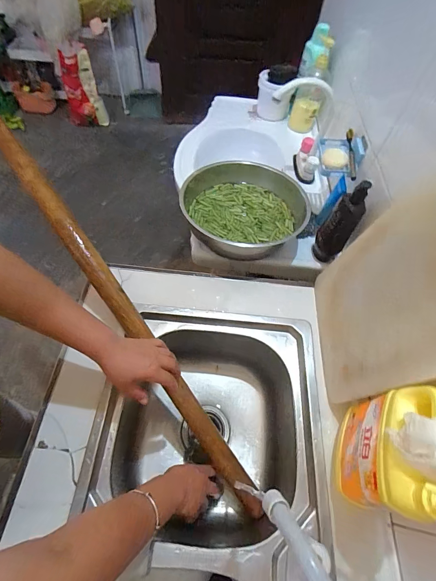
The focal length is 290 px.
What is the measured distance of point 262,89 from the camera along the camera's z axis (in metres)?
1.02

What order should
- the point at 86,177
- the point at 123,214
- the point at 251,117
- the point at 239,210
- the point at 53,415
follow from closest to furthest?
1. the point at 53,415
2. the point at 239,210
3. the point at 251,117
4. the point at 123,214
5. the point at 86,177

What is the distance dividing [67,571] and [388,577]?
1.470 ft

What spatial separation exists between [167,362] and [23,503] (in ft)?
0.95

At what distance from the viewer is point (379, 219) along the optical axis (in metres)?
0.51

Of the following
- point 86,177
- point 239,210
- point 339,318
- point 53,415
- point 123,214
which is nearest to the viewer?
point 53,415

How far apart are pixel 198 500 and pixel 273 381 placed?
0.29 meters

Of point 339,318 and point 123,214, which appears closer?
point 339,318

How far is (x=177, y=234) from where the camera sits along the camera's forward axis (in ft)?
6.03

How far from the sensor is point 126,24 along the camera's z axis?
5.933 ft

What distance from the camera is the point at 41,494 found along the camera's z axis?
0.45 metres

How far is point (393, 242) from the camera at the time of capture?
1.622 feet

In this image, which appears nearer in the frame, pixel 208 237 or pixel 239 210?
pixel 208 237

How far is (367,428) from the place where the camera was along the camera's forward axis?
0.43 metres

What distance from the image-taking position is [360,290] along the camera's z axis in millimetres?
561

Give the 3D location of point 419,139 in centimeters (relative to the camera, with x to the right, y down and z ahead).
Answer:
(63.6, -47.8, 93.1)

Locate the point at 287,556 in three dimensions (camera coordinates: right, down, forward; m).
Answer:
(0.101, 0.386, 0.427)

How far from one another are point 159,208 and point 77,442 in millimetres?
1603

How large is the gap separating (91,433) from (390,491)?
0.45m

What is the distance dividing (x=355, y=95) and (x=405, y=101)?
0.14 meters

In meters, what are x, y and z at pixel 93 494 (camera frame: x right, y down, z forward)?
(-0.192, 0.316, 0.456)

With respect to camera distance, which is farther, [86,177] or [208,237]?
[86,177]

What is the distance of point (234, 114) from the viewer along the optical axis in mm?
1111
